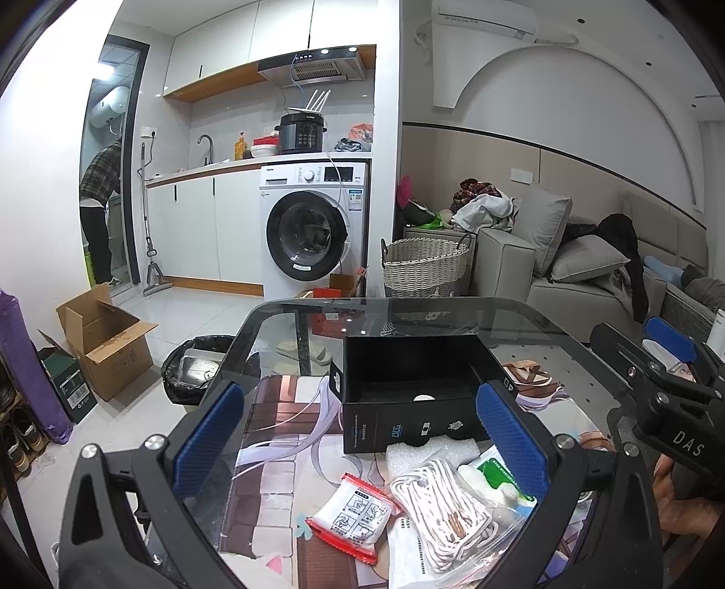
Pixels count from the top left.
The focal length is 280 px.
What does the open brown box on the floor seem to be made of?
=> Cardboard
Quick one: depth of the spot at (280, 445)? A rough figure will do.
=> 0.26 m
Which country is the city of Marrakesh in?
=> Marrakesh is in Morocco.
In this picture, how far from the camera is the wicker basket at (424, 267)? A rough figure will do.
=> 1.17 m
Report the depth value at the grey sofa at (580, 281). A rough figure will do.
=> 1.16 m
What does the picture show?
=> It shows a gripper over a cluttered table in a home with a kitchen area and a sofa behind it.
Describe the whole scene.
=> A small home interior has a kitchen area with white cabinets and a front-loading washing machine on the left, and a sofa with cushions on the right. In the foreground, a gripper with blue pads reaches over a table holding a black box, a bundle of white cord and several packets. A person is partly visible through a doorway at the far left.
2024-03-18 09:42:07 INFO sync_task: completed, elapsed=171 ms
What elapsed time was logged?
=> 171 ms
